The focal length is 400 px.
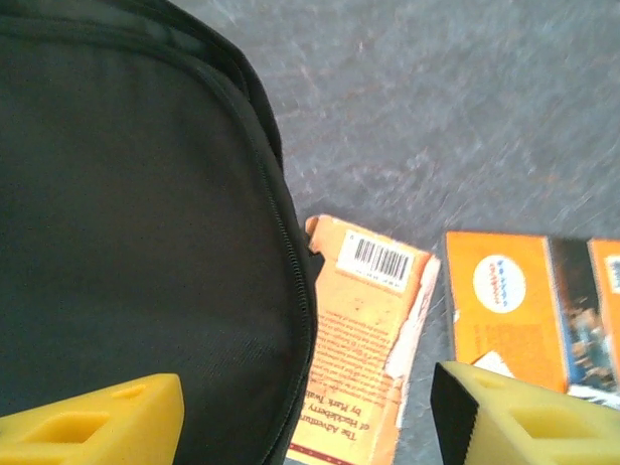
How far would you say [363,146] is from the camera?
0.362 metres

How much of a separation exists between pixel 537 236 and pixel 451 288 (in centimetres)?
11.6

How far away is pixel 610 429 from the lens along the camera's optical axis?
6.3 cm

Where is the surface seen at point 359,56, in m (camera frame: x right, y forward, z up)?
(0.048, 0.384, 0.170)

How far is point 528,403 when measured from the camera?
7.1 cm

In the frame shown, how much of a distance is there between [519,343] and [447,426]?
0.300 meters

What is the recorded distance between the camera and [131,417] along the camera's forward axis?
0.071m

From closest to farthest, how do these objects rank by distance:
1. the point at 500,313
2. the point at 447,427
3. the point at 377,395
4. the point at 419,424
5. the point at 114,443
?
the point at 114,443
the point at 447,427
the point at 377,395
the point at 419,424
the point at 500,313

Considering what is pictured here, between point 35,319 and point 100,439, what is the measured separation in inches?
8.65

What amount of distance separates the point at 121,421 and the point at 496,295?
13.39 inches

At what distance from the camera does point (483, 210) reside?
0.376 m

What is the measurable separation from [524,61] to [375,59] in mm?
177

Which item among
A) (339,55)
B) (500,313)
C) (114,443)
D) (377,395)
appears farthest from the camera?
(339,55)

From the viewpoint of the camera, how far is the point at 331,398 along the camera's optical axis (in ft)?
0.922

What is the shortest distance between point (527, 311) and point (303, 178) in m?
0.229

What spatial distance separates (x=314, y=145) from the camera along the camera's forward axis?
35.0cm

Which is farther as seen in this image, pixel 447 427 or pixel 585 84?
pixel 585 84

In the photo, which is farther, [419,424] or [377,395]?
[419,424]

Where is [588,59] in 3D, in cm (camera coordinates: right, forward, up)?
(31.9, 45.8, 19.8)

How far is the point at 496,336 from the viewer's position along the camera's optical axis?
33.6 centimetres

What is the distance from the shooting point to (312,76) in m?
0.366

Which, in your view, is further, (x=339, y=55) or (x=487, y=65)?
(x=487, y=65)

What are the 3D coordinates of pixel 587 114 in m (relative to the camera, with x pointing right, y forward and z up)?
(0.304, 0.438, 0.130)
